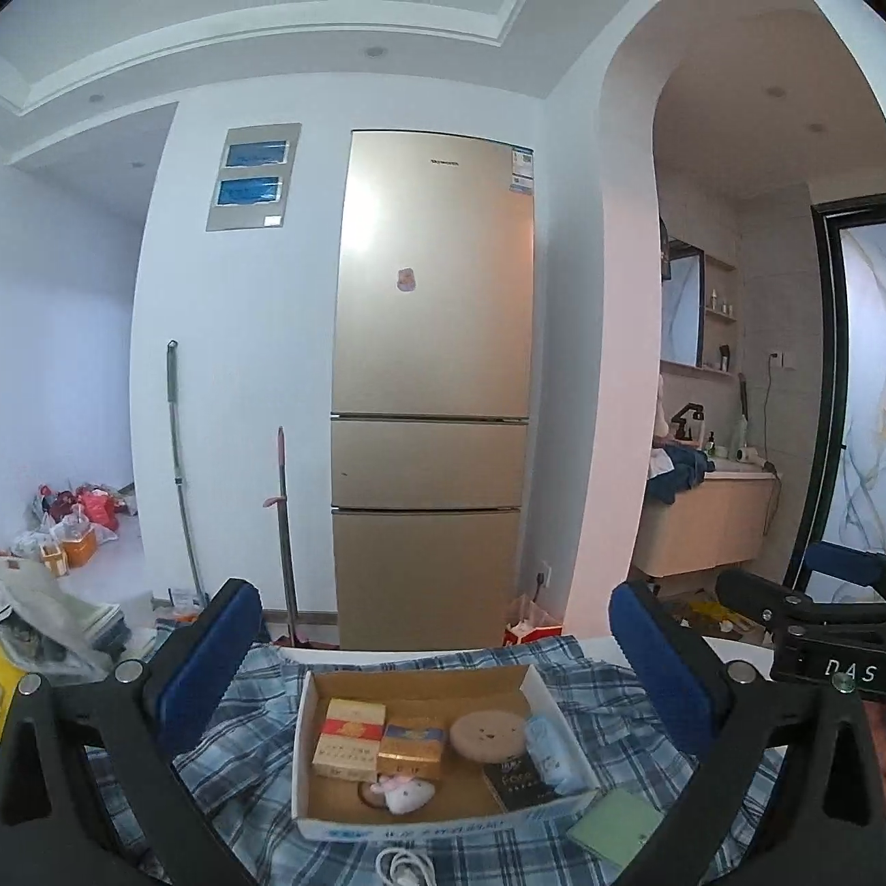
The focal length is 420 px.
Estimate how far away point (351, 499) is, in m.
1.091
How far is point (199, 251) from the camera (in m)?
1.311
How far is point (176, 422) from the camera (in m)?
1.437
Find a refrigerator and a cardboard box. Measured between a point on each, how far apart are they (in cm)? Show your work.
Refrigerator: pixel (438, 213), depth ≈ 96.6 cm
Cardboard box: pixel (328, 810), depth ≈ 24.6 cm
Difference across the image ≈ 94.0 cm
Depth difference = 96.6 − 24.6 = 72.0 cm
Distance = √(difference across the image² + depth difference²) = √(94.0² + 72.0²) = 118.4 cm
